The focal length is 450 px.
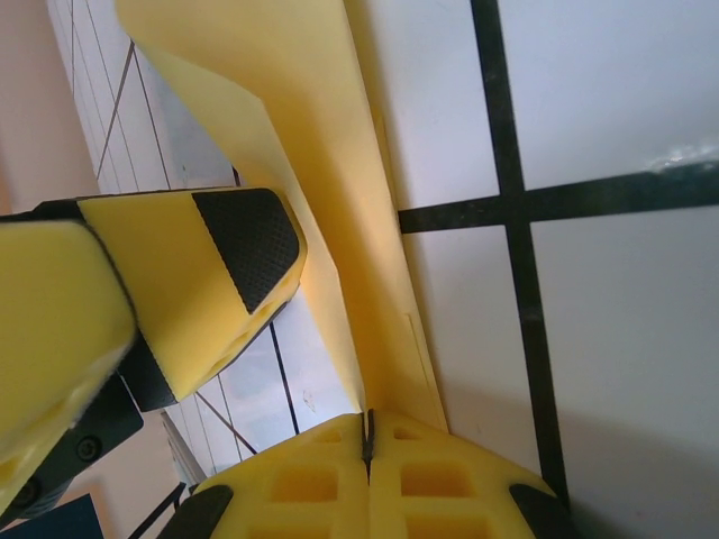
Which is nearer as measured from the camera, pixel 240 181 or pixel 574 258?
pixel 574 258

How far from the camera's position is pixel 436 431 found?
0.259 ft

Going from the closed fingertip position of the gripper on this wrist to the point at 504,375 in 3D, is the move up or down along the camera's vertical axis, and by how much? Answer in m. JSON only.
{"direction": "up", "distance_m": 0.019}

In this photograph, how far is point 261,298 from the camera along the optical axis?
0.096 m

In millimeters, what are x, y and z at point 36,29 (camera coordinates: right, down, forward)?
(-401, -304, 548)

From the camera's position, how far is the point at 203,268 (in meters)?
0.095

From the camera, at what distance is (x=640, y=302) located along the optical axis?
0.152 ft

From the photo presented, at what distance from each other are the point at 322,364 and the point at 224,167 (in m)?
0.073

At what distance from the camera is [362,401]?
10.0 cm

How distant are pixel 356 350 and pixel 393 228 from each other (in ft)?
0.107

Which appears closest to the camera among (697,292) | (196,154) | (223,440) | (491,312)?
(697,292)

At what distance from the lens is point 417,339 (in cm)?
7.8

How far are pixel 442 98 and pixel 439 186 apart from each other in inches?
0.49

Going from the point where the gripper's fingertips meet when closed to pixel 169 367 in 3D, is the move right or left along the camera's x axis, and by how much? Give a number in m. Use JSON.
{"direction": "left", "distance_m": 0.049}

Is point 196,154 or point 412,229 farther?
point 196,154

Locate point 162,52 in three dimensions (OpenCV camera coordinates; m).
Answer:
(-0.054, -0.061, 0.120)

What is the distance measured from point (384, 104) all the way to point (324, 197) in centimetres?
2.3

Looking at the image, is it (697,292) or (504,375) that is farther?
(504,375)

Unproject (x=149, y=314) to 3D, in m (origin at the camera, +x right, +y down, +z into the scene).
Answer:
(-0.047, 0.009, 0.100)

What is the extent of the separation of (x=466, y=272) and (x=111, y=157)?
0.400m

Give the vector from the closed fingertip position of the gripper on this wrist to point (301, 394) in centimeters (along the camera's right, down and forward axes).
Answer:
(-2.0, 0.3, 4.5)

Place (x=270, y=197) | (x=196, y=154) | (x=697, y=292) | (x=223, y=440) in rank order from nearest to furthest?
(x=697, y=292)
(x=270, y=197)
(x=196, y=154)
(x=223, y=440)

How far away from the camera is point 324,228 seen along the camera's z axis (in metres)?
0.091

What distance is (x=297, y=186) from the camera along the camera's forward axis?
0.303ft

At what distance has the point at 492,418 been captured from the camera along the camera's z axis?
69 millimetres

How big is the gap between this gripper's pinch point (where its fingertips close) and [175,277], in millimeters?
54

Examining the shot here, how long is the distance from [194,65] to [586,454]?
0.384 feet
